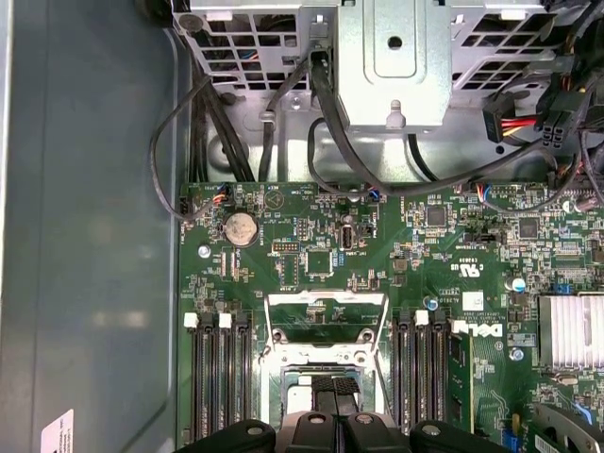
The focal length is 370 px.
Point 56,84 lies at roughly 12.4 cm from the camera.
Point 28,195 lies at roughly 11.1 cm from the camera.
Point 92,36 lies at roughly 14.6 cm from the camera.
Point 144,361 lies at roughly 19.3 cm from the camera.
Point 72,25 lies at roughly 13.3 cm from the camera.
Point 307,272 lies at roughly 23.5 cm from the camera.
